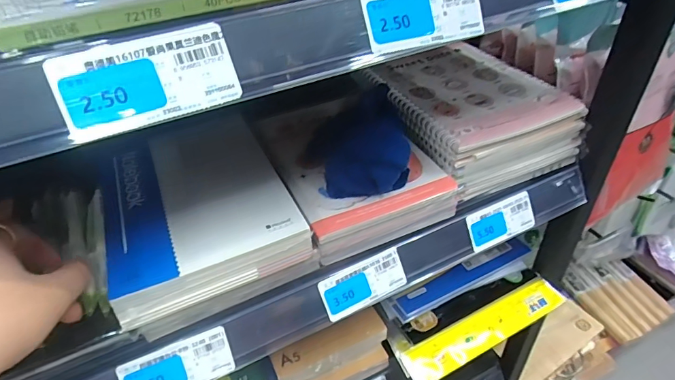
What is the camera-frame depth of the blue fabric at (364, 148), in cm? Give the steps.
Opposite edges: (306, 161), (401, 119)
Real size across the line of sight ≈ 9.9 cm
Size in the image = √((401 − 306)² + (161 − 119)²) = 104 px
Focal length ≈ 430 px
Distance from the camera = focal length × real size / size in the image = 430 × 9.9 / 104 = 40.9 cm
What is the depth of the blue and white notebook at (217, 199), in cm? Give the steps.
Opposite edges: (107, 286), (307, 223)
Real size across the line of sight ≈ 18.7 cm
Size in the image = √((307 − 107)² + (286 − 223)²) = 210 px
Distance from the camera = focal length × real size / size in the image = 430 × 18.7 / 210 = 38.3 cm
